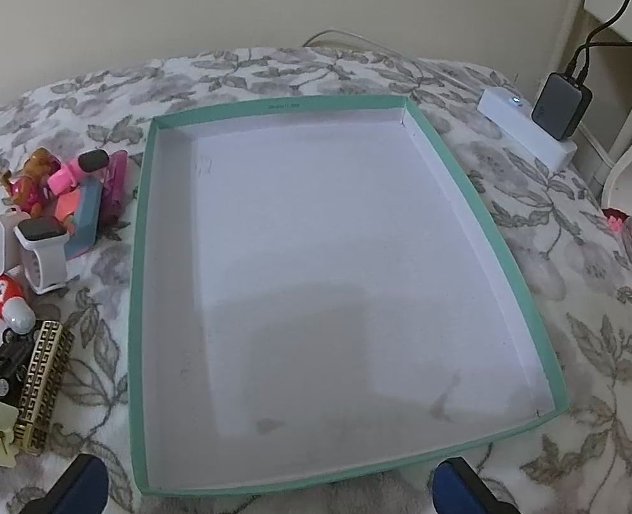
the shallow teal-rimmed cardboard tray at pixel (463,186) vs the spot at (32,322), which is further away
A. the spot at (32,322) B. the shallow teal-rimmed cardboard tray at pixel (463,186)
B.

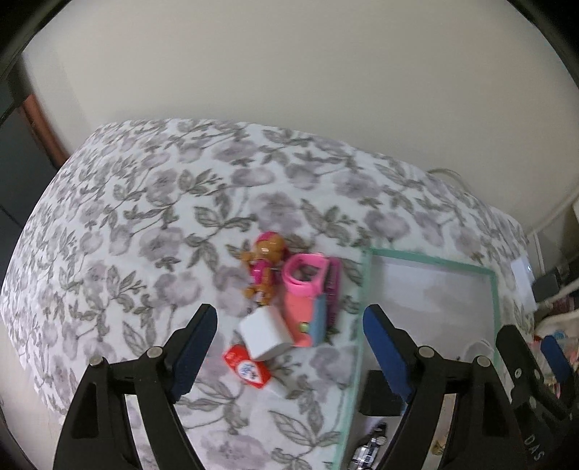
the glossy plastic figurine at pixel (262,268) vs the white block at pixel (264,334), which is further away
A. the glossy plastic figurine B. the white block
A.

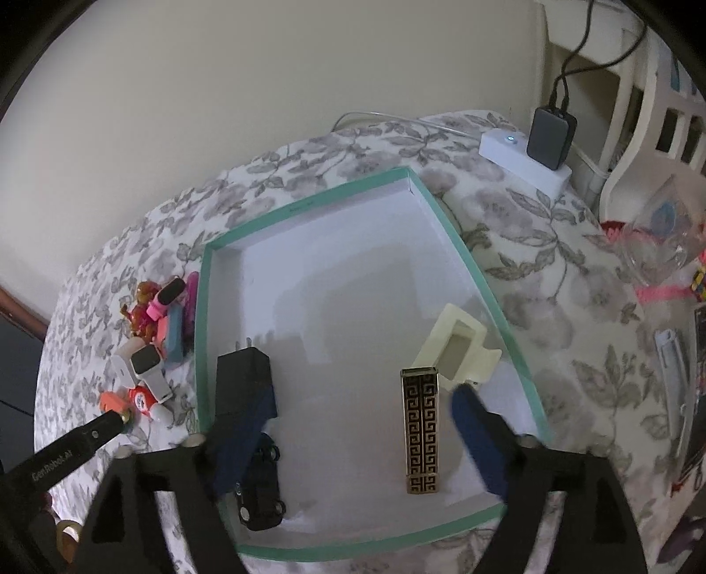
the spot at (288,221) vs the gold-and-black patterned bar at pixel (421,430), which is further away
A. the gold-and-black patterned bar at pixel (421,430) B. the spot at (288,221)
B.

